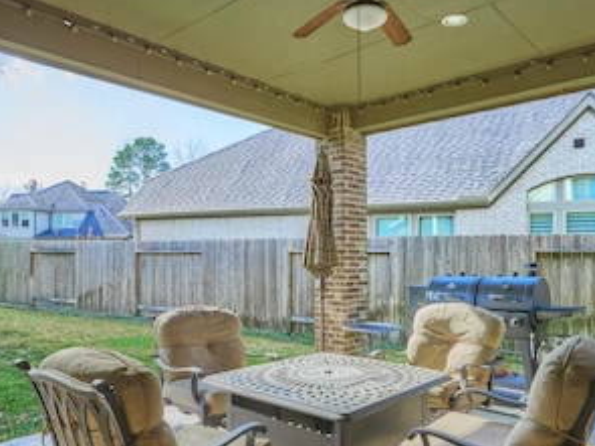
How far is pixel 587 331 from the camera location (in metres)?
6.80

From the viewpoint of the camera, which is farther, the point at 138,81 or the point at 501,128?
the point at 501,128

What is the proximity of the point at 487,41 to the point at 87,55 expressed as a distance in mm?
3128

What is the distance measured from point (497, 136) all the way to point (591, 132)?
215cm

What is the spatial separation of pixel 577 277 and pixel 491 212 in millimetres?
2920

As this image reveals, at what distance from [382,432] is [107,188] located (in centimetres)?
3462

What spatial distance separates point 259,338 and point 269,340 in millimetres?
269

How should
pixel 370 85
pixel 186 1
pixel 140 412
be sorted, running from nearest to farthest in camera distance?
pixel 140 412 → pixel 186 1 → pixel 370 85

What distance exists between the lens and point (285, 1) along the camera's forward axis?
146 inches

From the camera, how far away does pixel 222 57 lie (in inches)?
187

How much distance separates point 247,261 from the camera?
9430 mm

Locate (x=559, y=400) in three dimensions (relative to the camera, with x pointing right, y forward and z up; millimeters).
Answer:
(1064, 2034, -721)

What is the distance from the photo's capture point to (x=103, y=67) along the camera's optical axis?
4285 mm

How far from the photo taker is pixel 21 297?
468 inches

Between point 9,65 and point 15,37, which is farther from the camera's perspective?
point 9,65

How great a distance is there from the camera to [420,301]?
6.24 meters

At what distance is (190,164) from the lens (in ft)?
51.5

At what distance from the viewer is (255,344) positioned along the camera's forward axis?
7.87 metres

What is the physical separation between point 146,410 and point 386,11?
257cm

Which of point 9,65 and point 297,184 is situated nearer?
point 9,65

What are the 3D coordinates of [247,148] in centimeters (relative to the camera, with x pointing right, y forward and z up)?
(-136, 1493, 201)

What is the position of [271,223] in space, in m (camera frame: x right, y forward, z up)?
(-0.58, 12.36, -0.04)

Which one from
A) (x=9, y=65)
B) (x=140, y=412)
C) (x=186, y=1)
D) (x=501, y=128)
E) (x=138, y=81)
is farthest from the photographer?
(x=501, y=128)
